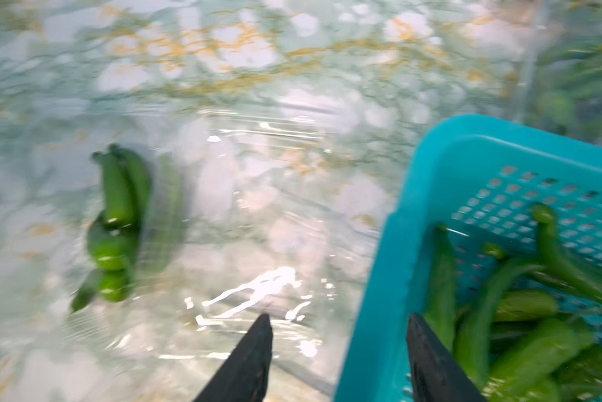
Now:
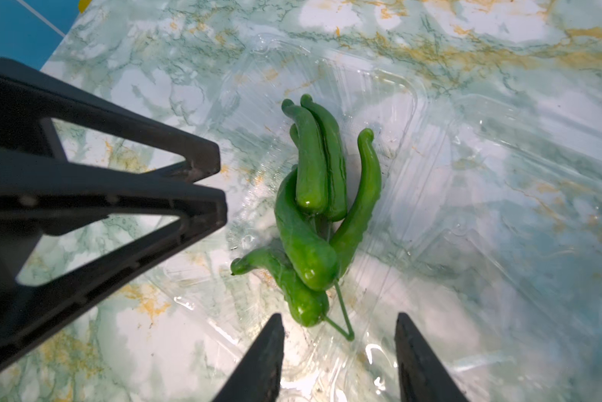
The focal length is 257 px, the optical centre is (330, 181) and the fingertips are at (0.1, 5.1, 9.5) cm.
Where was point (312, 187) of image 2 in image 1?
[114, 207]
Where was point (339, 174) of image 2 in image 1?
[144, 192]
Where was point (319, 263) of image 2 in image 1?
[108, 248]
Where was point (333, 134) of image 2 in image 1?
[138, 165]
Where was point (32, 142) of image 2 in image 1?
out of view
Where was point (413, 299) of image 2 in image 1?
[227, 258]
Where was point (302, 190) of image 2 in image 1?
[106, 213]
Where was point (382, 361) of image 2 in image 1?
[213, 311]
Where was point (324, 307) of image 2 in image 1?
[128, 279]
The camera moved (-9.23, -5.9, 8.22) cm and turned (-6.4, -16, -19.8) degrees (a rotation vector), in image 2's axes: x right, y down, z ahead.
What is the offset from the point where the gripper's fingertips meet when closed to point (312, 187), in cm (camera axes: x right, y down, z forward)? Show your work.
Same point in image 1: (114, 207)
Lens distortion: small
Corrected for the turn = (114, 207) rotated by (6.4, 16, 19.8) degrees = (221, 125)
Shift in x = 221 − 312 = -91 px
Pixels from centre = 221 − 330 = -109 px
Depth = (focal length × move right − pixels from centre × move ahead) ÷ shift = (257 × (-9.23) − (-109) × 8.22) ÷ (-91) = (-2372.11 − (-895.98)) ÷ (-91) = -1476.13 ÷ (-91) = 16.2 cm
Right of the camera = (x − centre x) × depth ÷ focal length = (312 − 330) × 16.2 ÷ 257 = -1.1 cm
Down from the camera = (y − centre y) × depth ÷ focal length = (187 − 181) × 16.2 ÷ 257 = 0.4 cm
From the fingertips = (right, down, depth) − fingertips = (-1.1, 0.4, 16.2) − (0.1, 5.1, 9.5) = (-1.2, -4.7, 6.7) cm
Would closing now pinch that exact spot? no
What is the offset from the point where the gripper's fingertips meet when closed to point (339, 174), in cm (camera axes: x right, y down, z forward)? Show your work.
Same point in image 1: (144, 192)
Lens distortion: small
Corrected for the turn = (144, 192) rotated by (6.4, 16, 19.8) degrees = (245, 120)
Shift in x = 245 − 339 = -94 px
Pixels from centre = 245 − 330 = -85 px
Depth = (focal length × move right − pixels from centre × move ahead) ÷ shift = (257 × (-9.23) − (-85) × 8.22) ÷ (-94) = (-2372.11 − (-698.7)) ÷ (-94) = -1673.41 ÷ (-94) = 17.8 cm
Right of the camera = (x − centre x) × depth ÷ focal length = (339 − 330) × 17.8 ÷ 257 = 0.6 cm
Down from the camera = (y − centre y) × depth ÷ focal length = (174 − 181) × 17.8 ÷ 257 = -0.5 cm
From the fingertips = (right, down, depth) − fingertips = (0.6, -0.5, 17.8) − (0.1, 5.1, 9.5) = (0.5, -5.6, 8.3) cm
Would closing now pinch that exact spot? no
